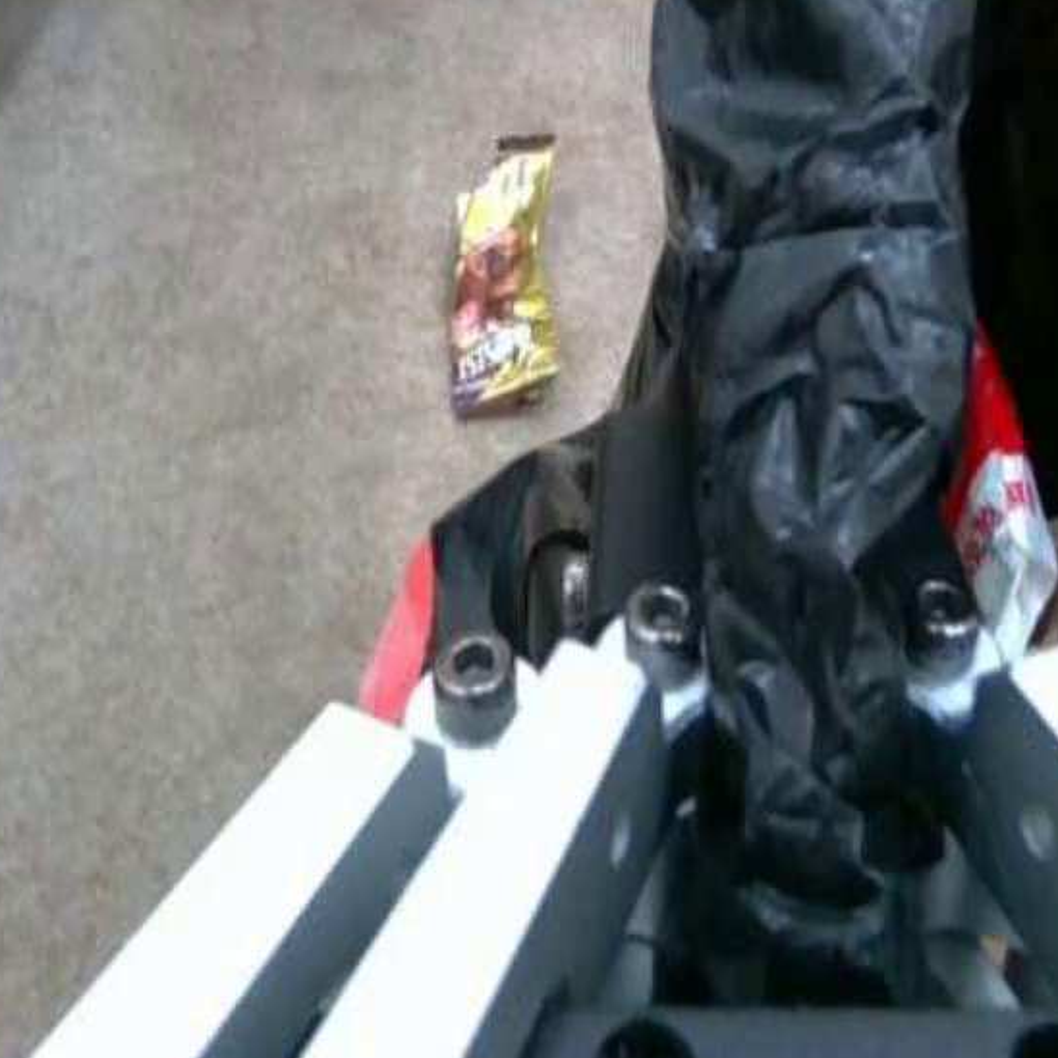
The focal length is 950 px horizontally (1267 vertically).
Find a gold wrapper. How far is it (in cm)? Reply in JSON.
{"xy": [502, 277], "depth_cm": 67.9}
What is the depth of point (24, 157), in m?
0.674
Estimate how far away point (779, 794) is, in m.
0.091
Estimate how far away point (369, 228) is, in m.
0.704
